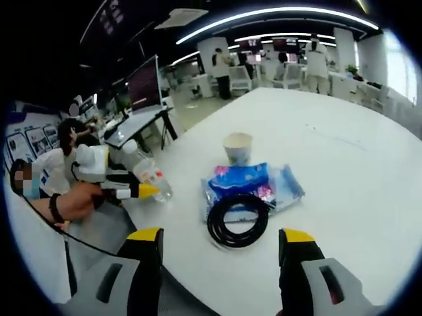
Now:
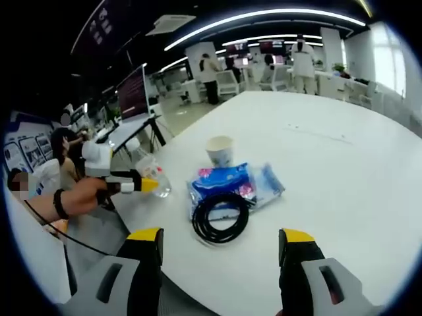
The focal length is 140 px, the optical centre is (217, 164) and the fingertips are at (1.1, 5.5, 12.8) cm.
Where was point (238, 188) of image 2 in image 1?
[257, 190]
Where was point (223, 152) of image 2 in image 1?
[242, 150]
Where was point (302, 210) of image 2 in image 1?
[321, 216]
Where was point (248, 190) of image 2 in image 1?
[267, 192]
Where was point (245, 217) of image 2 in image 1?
[264, 221]
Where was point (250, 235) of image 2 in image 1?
[270, 240]
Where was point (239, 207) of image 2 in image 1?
[257, 209]
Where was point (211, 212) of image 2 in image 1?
[227, 214]
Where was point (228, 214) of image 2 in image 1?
[245, 216]
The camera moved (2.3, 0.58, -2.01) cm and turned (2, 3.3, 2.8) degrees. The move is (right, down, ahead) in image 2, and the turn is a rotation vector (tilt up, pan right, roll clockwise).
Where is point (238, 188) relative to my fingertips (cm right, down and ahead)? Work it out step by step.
Match in image 1: (257, 190)
Lens distortion: too large to triangulate
Depth: about 30.3 cm
Right of the camera: about 4.6 cm
Down from the camera: about 5.4 cm
From the fingertips = (right, down, depth) - fingertips = (4.6, 5.4, 30.3) - (1.1, 5.5, 12.8) = (3.5, -0.1, 17.5) cm
Would the fingertips close on that exact spot? no
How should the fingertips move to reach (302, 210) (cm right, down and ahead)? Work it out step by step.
Match in image 1: (321, 216)
Lens distortion: too large to triangulate
Depth: about 23.7 cm
Right of the camera: about 17.6 cm
Down from the camera: about 9.6 cm
From the fingertips = (right, down, depth) - fingertips = (17.6, 9.6, 23.7) - (1.1, 5.5, 12.8) = (16.5, 4.1, 10.9) cm
Would the fingertips close on that exact spot? no
